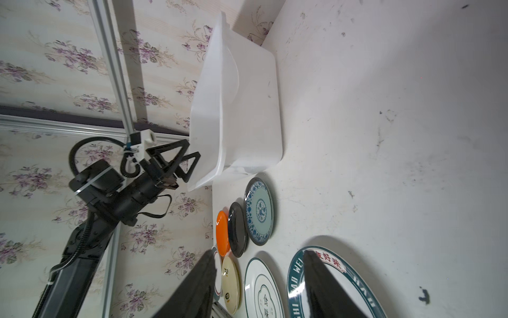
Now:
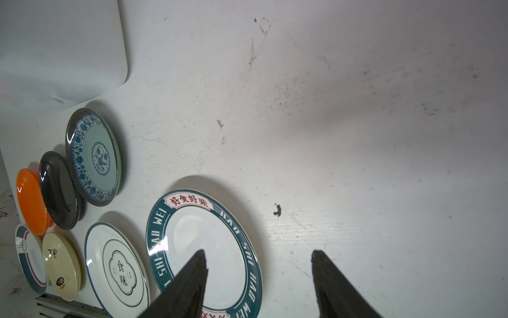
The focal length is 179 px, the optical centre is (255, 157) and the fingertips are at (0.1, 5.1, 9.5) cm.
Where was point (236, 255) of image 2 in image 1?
out of view
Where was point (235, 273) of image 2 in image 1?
out of view
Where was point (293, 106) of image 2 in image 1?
[432, 183]
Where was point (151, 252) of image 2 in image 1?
[290, 295]
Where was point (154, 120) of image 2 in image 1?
[297, 187]
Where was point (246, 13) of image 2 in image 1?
[372, 108]
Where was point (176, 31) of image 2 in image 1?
[315, 127]
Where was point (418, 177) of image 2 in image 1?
out of view
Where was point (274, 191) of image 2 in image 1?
[417, 272]
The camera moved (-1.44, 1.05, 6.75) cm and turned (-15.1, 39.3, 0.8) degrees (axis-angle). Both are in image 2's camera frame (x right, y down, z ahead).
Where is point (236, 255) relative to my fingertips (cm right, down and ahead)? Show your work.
Same point in image 1: out of view, so can't triangulate
Depth by eye ~ 21.8 cm
Right of the camera ~ -2.3 cm
Down from the camera ~ 11.2 cm
Offset = (right, down, depth) - fingertips = (-2.3, 11.2, 21.8) - (0.1, 5.1, 9.5) = (-2.4, 6.1, 12.3) cm
Between the fingers? no
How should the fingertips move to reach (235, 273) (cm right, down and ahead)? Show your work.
Same point in image 1: out of view, so can't triangulate
Depth by eye ~ 22.3 cm
Right of the camera ~ -2.5 cm
Down from the camera ~ 13.5 cm
Offset = (right, down, depth) - fingertips = (-2.5, 13.5, 22.3) - (0.1, 5.1, 9.5) = (-2.6, 8.4, 12.8) cm
Between the fingers? no
